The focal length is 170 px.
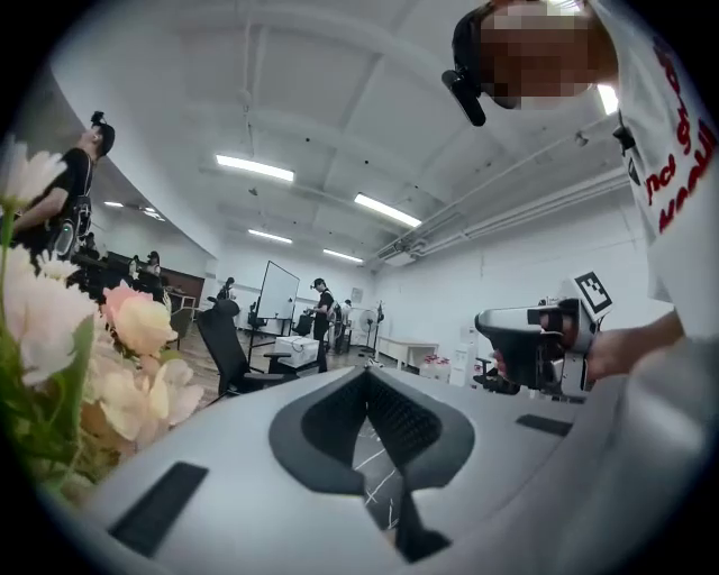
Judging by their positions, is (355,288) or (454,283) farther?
(355,288)

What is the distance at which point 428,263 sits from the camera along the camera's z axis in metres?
4.143

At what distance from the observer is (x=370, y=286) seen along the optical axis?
20.457 feet

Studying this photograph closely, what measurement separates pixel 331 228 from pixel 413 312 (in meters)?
3.222

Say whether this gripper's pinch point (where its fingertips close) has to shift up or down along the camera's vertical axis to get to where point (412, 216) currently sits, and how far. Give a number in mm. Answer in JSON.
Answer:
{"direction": "up", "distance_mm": 1271}

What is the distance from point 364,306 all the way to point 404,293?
1.832 meters

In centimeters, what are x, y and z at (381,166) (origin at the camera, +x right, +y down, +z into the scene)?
(32.0, -208.6, 261.2)

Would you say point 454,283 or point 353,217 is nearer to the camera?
point 454,283

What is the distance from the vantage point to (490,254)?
2700 millimetres

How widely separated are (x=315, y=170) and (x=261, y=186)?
54.15 inches

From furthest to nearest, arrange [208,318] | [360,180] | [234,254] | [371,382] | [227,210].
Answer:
[234,254] > [227,210] > [360,180] > [208,318] > [371,382]

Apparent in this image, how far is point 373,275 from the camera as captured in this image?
6.377 metres

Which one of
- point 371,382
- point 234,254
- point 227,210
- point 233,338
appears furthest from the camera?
point 234,254

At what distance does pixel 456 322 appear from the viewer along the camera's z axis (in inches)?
119.76

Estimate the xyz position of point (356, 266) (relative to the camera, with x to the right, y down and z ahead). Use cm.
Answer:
(-23.5, -68.8, 617.5)

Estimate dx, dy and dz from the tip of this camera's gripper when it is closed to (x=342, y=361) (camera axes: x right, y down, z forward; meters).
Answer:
(-0.501, 1.727, 3.655)

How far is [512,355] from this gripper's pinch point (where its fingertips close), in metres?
0.182

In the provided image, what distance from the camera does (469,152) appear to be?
2.032 meters

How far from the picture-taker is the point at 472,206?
289.4 cm

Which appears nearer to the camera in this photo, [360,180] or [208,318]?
[208,318]

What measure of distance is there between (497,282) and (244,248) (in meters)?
6.699

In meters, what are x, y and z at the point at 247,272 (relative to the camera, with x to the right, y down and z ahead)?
(-3.669, -0.416, 4.784)

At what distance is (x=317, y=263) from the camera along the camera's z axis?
18.649ft

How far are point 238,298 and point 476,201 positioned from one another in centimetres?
673.2

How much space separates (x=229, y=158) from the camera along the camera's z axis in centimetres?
167.9

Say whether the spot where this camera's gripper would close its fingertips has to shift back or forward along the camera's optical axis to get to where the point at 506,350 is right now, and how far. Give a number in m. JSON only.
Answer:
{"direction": "forward", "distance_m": 0.054}

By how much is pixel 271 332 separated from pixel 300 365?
4.231 m
